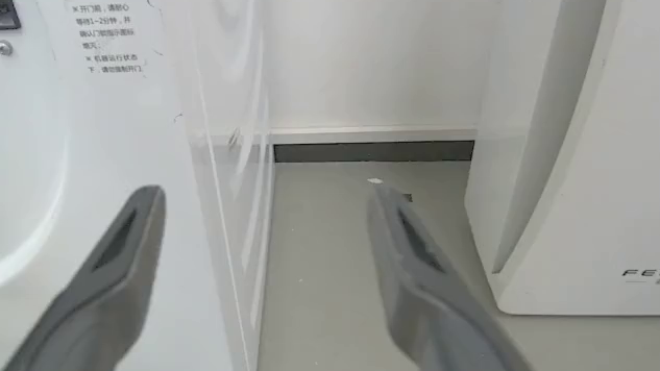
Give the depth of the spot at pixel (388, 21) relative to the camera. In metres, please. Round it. Roughly 0.78 metres
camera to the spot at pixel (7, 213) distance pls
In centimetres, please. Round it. Roughly 35 centimetres
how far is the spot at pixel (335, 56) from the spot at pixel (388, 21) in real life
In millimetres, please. Roughly 97 millimetres
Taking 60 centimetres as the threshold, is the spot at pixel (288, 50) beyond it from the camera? Yep
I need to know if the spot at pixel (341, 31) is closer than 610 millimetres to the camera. Nope
